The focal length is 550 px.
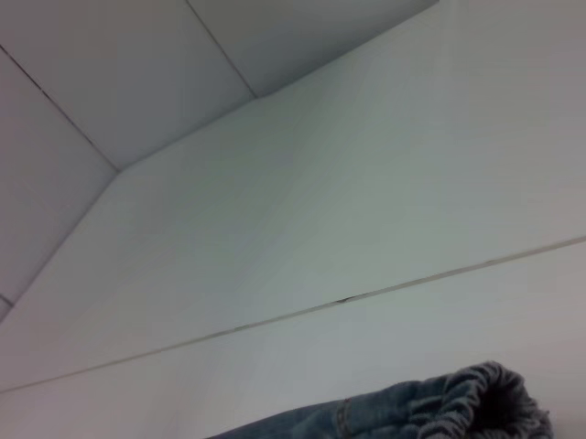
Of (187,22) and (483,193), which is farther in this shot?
(187,22)

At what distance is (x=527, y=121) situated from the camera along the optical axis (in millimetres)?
477

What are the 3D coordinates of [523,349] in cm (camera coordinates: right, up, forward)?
(12.7, -7.3, 31.7)

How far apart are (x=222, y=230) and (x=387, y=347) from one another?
34.4 centimetres

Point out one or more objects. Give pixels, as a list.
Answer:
- waistband (475, 402)

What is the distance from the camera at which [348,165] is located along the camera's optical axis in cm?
60.6

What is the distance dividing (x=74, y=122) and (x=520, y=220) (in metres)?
0.96

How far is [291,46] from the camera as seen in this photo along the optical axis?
91.5 centimetres

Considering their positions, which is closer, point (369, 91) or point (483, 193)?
point (483, 193)

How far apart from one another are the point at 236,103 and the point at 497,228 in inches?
27.58

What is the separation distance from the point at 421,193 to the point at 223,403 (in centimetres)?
24.1

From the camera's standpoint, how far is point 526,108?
492mm

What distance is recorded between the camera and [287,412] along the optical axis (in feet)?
1.20

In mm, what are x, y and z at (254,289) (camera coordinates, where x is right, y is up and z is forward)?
(-43, -66, 532)

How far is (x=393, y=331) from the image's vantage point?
0.39 metres

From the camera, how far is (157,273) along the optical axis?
0.69 metres

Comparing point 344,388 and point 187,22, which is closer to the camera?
point 344,388

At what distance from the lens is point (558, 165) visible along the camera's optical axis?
0.41 metres
